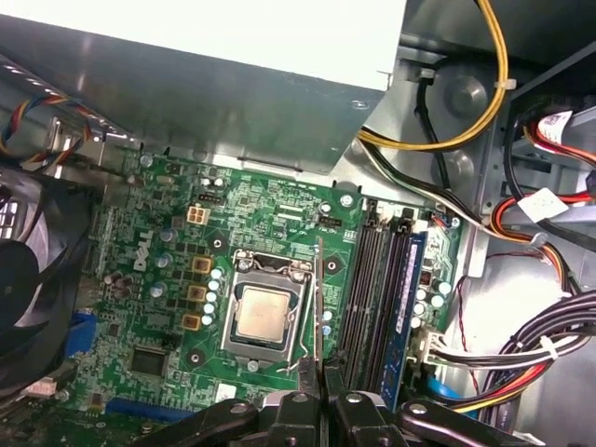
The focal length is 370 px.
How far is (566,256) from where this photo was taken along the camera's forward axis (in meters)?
0.228

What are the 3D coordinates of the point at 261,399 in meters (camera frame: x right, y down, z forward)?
(-0.023, 0.111, 0.237)

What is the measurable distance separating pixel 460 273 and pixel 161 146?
0.220m

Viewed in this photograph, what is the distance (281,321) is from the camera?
0.232 meters

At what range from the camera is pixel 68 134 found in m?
0.205

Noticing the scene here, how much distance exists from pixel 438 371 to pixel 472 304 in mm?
52

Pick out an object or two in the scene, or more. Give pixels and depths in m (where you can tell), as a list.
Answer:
- ram (318, 298)
- CPU (262, 312): 0.232 m
- fan (28, 280): 0.150 m

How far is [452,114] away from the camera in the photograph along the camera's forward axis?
255 mm

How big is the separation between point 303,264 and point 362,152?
0.285ft

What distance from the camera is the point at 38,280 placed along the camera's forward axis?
15.7cm

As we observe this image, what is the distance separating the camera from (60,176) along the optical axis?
192 millimetres

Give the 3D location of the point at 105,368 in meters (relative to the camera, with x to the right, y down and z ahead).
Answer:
(-0.123, 0.090, 0.235)

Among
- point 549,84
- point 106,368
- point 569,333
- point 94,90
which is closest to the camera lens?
point 94,90

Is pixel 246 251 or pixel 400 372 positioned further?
pixel 246 251

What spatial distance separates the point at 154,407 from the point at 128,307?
0.065 m

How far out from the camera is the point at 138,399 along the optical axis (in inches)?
9.28

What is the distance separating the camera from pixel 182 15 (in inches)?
3.86

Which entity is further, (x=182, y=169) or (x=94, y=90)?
(x=182, y=169)
